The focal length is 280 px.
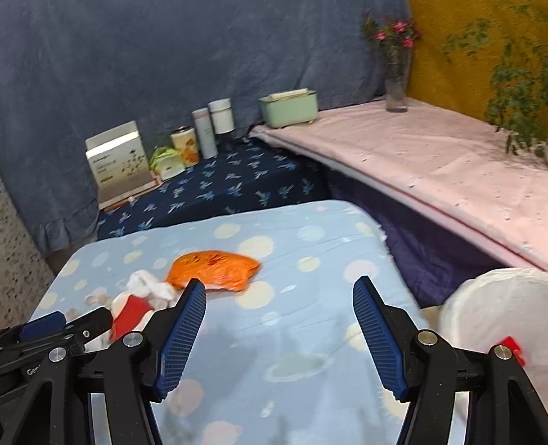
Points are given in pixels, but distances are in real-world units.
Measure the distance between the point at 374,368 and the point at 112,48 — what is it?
3.551 ft

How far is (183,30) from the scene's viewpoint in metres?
0.772

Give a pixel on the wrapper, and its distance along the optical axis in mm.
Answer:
(213, 269), 388 mm

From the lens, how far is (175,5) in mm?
704

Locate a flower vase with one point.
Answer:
(397, 92)

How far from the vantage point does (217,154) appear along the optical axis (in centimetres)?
104.5

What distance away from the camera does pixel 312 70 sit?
1025 mm

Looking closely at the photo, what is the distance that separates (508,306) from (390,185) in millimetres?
322

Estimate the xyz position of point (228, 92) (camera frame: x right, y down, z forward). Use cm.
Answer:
(-17.6, -49.5, 97.3)

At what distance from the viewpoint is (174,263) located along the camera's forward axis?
429 mm

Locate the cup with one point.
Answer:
(134,310)

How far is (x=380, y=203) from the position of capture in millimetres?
751

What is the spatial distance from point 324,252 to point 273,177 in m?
0.436

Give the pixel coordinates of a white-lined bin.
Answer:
(521, 339)

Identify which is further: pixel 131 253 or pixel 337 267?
pixel 131 253

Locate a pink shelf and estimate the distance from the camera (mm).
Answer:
(480, 182), 450 mm

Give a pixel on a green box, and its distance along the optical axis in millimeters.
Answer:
[289, 108], 912 millimeters

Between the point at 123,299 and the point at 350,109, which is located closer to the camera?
the point at 123,299

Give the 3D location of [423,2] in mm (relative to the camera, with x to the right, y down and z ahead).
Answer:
(565, -837, 692)

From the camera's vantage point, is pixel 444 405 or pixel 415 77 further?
pixel 415 77

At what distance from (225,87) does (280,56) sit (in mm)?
249

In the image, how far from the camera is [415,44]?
87.2cm

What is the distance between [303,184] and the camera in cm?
87.9
